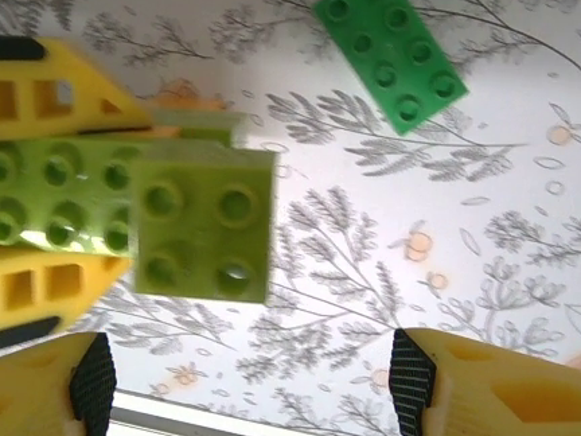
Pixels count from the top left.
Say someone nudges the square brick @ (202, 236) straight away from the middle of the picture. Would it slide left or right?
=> Left
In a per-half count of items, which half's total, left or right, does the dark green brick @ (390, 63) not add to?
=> Left
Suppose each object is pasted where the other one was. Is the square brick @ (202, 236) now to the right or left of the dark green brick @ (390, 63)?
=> Right
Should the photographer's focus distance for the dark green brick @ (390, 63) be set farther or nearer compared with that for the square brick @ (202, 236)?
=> Farther
